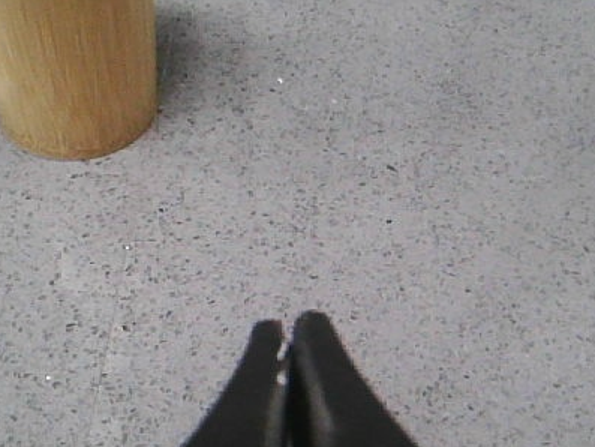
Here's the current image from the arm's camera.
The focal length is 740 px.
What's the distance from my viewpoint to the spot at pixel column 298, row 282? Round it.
0.33 m
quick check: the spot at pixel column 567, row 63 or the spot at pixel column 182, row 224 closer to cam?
The spot at pixel column 182, row 224
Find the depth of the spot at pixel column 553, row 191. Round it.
0.37 m
